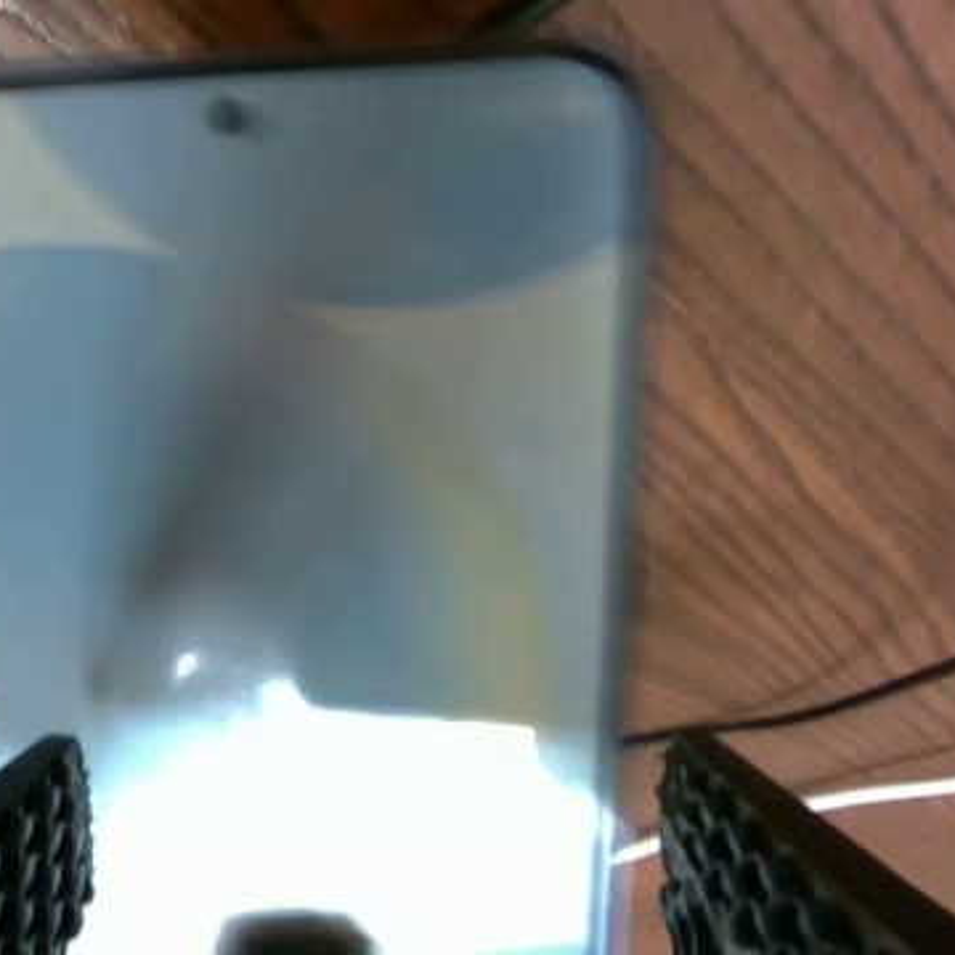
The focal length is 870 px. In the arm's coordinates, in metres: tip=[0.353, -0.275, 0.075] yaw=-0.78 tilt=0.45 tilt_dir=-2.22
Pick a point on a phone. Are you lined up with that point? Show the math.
Phone: at (261, 277)
Where the gripper would land: (316, 298)
Offset right in the image ≈ -0.008 m
Offset up in the image ≈ 0.016 m
Image right, in the arm's axes = (cos(yaw), sin(yaw)) = (cos(-0.78), sin(-0.78)) = (0.711, -0.703)
Image up, in the arm's axes = (-sin(yaw), cos(yaw)) = (0.703, 0.711)
Move = offset right × image right + offset up × image up = -0.008 × (0.711, -0.703) + 0.016 × (0.703, 0.711) = (0.006, 0.017) m
New position = tip + move = (0.353, -0.275) + (0.006, 0.017) = (0.359, -0.258) m
Length of the move = √(0.006² + 0.017²) = 0.018 m
Lined up (within 0.02 m)? 0.018 < 0.02, so yes
